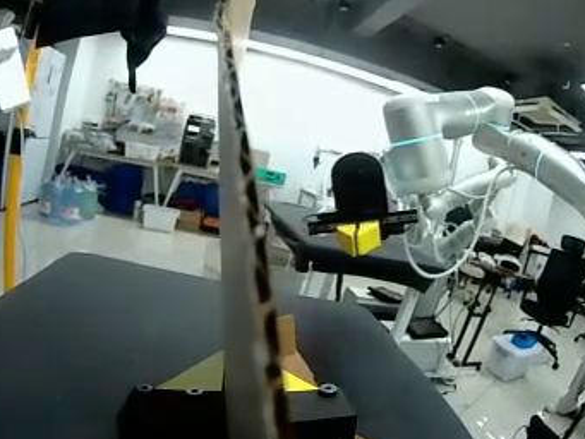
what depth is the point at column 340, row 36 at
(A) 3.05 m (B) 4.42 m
(B) 4.42 m
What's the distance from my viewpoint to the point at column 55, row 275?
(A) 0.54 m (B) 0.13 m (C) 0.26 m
(A) 0.54 m
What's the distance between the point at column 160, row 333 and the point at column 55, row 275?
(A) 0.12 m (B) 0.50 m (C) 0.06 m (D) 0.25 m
(D) 0.25 m
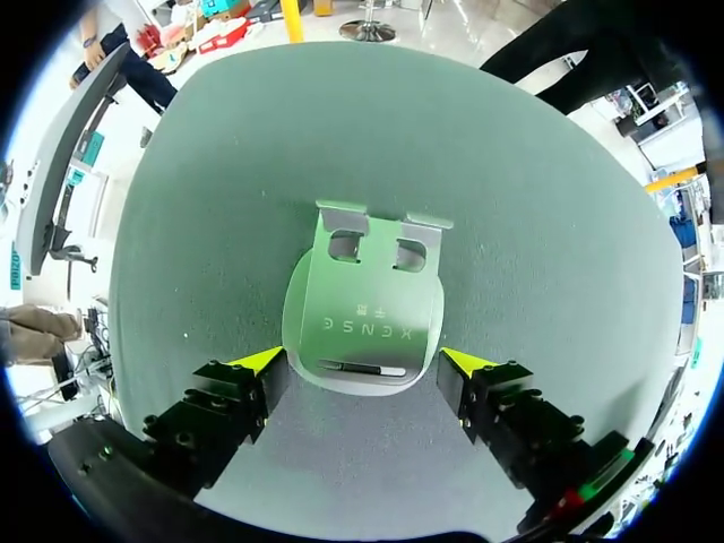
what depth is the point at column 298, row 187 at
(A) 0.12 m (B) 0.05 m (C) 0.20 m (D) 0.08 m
(A) 0.12 m
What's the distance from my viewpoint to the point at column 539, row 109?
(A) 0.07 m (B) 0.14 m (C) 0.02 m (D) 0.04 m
(B) 0.14 m
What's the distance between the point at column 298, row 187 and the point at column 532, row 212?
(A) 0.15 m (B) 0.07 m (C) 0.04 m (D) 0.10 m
(A) 0.15 m
